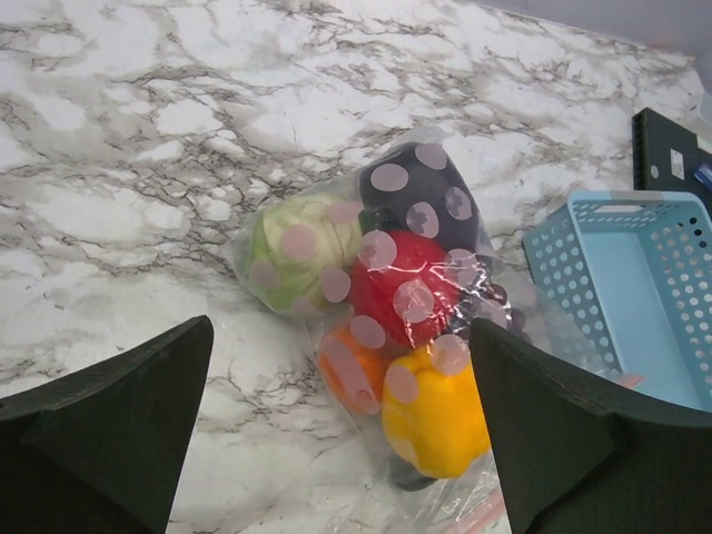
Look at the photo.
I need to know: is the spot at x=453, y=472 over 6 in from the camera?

yep

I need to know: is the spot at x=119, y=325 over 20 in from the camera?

nope

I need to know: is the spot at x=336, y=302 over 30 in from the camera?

nope

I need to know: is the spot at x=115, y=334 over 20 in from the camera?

nope

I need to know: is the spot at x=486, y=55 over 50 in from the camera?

nope

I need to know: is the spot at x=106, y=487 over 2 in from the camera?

yep

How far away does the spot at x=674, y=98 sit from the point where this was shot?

about 28 in

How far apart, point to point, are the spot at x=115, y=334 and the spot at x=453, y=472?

about 11 in

